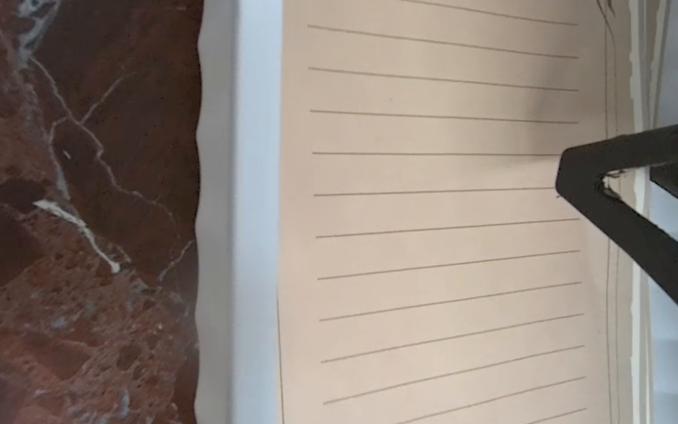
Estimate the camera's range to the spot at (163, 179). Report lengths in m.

0.153 m

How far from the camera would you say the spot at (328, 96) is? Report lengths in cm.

17.3 cm

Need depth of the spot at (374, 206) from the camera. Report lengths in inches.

7.2 in

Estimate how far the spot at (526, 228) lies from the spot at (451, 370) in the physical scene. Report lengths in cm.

5.7 cm

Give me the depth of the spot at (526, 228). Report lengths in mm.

219 mm

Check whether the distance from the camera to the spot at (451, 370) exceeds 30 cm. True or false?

False

